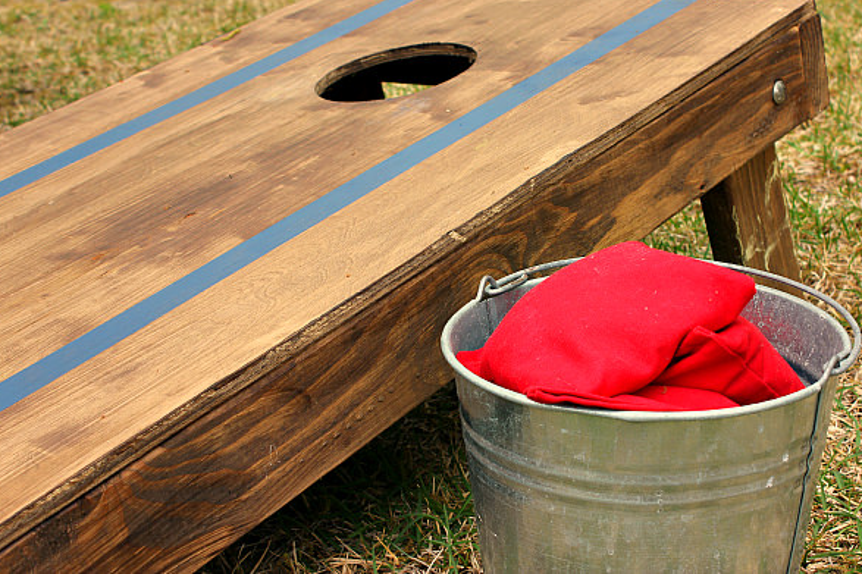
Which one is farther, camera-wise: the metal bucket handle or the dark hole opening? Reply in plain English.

The dark hole opening is more distant.

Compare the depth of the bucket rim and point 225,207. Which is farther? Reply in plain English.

Point 225,207 is deeper.

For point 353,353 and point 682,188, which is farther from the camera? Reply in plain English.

That would be point 682,188.

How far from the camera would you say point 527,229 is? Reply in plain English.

Somewhere near 104.9 cm.

